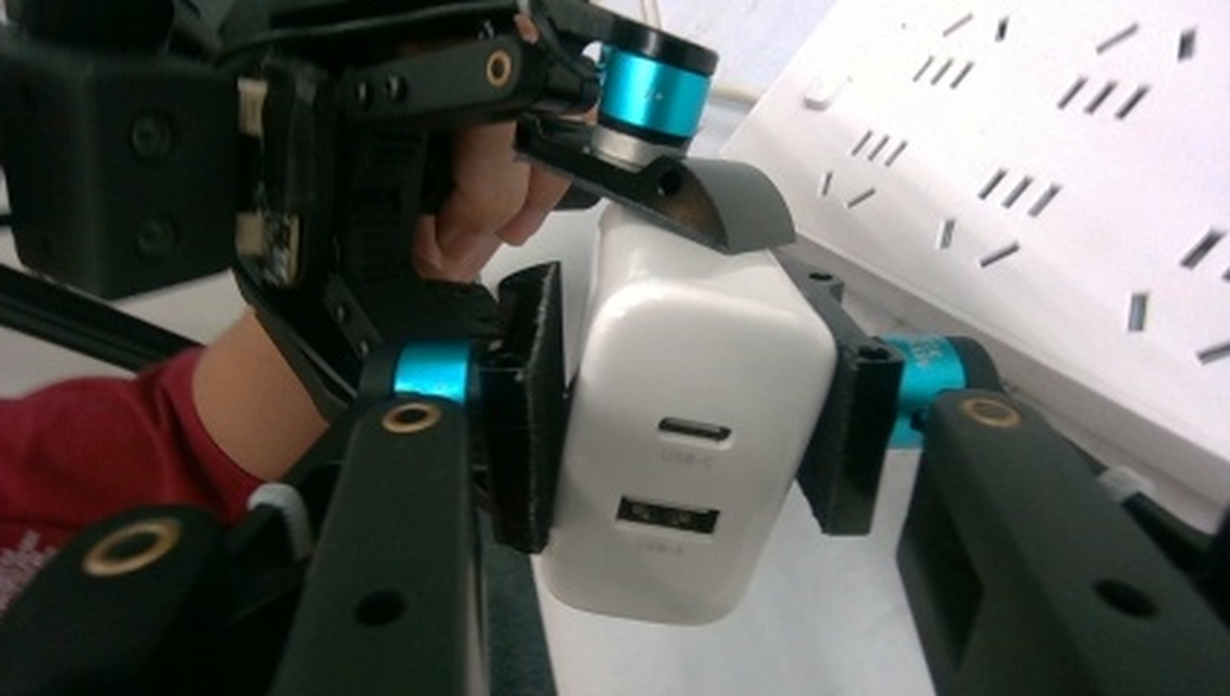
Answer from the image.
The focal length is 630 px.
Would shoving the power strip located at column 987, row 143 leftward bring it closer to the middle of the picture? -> yes
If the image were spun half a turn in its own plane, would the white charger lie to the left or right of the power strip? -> right
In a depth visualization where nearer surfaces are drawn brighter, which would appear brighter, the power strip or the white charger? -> the white charger
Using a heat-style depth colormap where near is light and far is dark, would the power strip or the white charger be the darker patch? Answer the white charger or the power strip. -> the power strip
